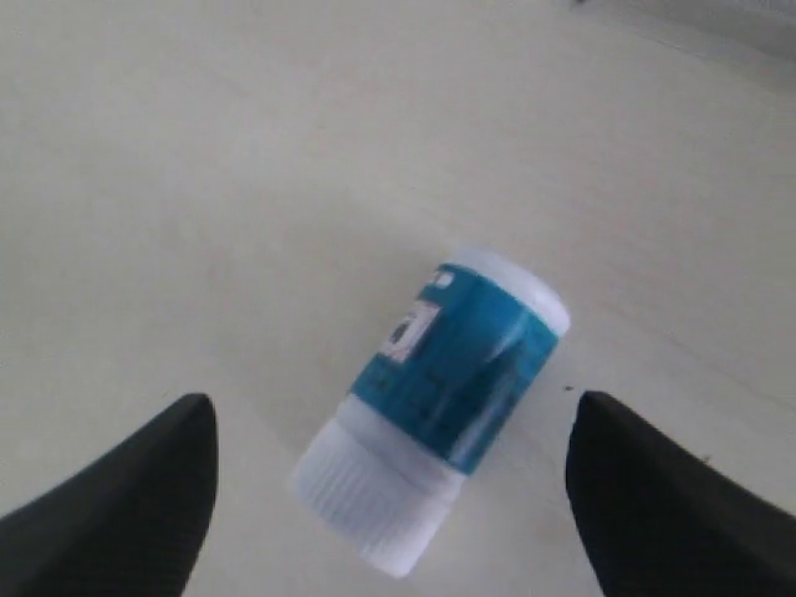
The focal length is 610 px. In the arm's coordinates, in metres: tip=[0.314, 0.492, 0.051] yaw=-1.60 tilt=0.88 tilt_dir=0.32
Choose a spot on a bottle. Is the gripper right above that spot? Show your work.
Bottle: at (435, 401)
Spot straight below the gripper: (414, 447)
Offset right in the picture ≈ 0.006 m
Offset up in the picture ≈ 0.009 m
Picture right, in the arm's axes = (cos(yaw), sin(yaw)) = (cos(-1.60), sin(-1.60)) = (-0.029, -1.000)
Picture up, in the arm's axes = (-sin(yaw), cos(yaw)) = (1.000, -0.029)
Move = offset right * picture right + offset up * picture up = 0.006 * (-0.029, -1.000) + 0.009 * (1.000, -0.029) = (0.009, -0.006) m
New position = tip + move = (0.314, 0.492) + (0.009, -0.006) = (0.323, 0.486) m
Length of the move = sqrt(0.009^2 + (-0.006)^2) = 0.011 m
Lined up (within 0.02 m)? 0.011 < 0.02, so yes
